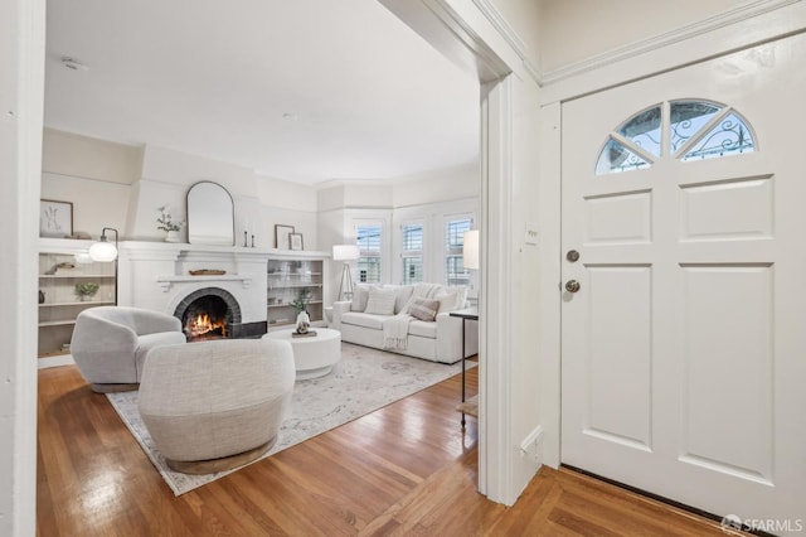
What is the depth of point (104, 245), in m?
3.76
